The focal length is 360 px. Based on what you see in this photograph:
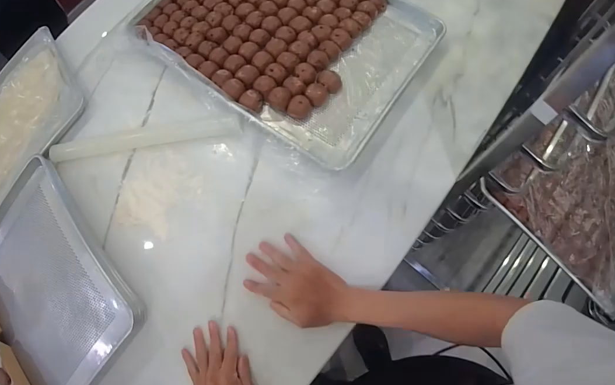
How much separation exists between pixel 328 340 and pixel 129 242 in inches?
14.49

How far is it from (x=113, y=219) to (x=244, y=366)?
13.32 inches

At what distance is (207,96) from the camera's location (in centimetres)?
60.2

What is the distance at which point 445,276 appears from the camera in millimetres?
1314

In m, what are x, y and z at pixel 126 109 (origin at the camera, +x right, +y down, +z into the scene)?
(-0.364, -0.153, 0.630)

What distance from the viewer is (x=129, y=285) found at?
54.9 cm

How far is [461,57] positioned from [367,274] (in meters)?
0.474

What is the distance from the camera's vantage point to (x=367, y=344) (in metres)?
1.280

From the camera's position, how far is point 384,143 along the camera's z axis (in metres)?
0.593

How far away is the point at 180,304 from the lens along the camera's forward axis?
1.770ft

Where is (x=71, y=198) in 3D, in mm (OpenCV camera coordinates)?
(-469, 17, 591)

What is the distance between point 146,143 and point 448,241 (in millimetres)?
1229

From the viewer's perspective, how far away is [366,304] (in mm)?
489

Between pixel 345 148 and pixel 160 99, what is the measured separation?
1.174 ft

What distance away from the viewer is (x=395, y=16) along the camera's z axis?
667mm

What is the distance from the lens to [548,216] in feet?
1.761

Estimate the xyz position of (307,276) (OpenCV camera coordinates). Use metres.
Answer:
(-0.002, 0.124, 0.531)
